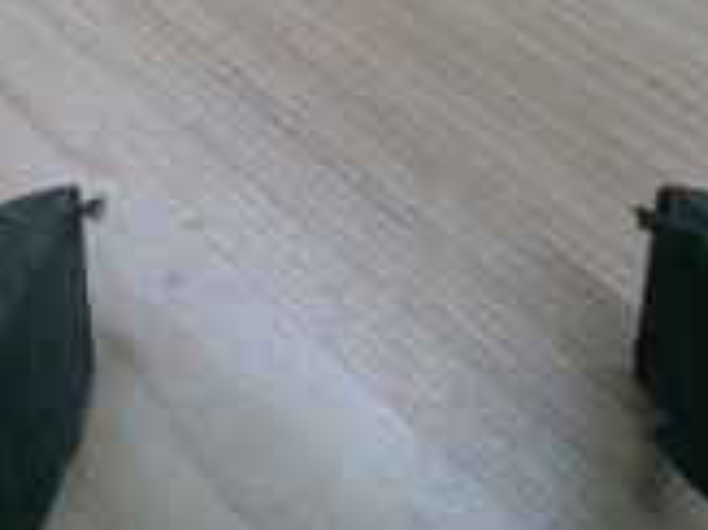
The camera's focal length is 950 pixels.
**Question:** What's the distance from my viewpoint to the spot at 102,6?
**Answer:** approx. 0.131 metres

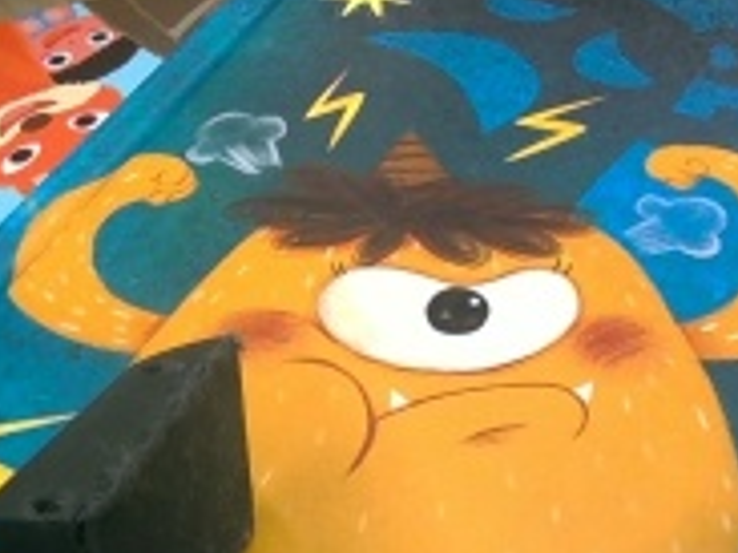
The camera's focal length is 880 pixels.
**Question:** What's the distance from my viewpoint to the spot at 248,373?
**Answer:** approx. 0.119 metres

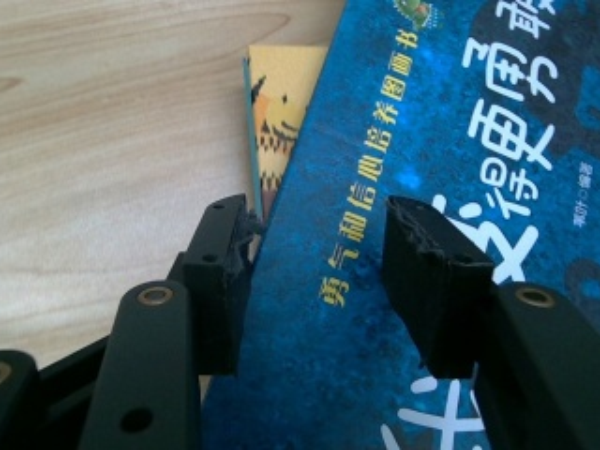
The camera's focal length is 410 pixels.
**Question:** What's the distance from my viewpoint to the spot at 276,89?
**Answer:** approx. 0.138 metres

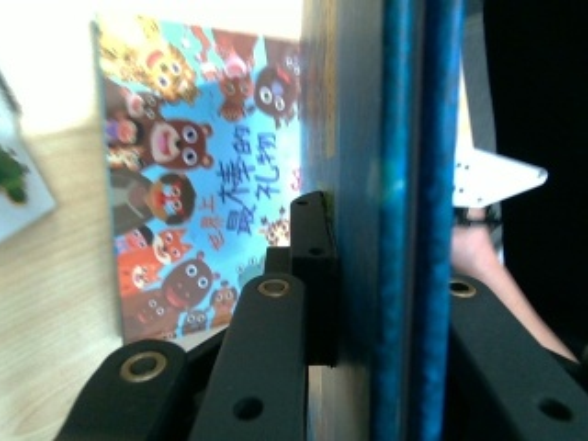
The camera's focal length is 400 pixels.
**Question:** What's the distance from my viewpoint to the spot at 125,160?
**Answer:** approx. 0.314 metres

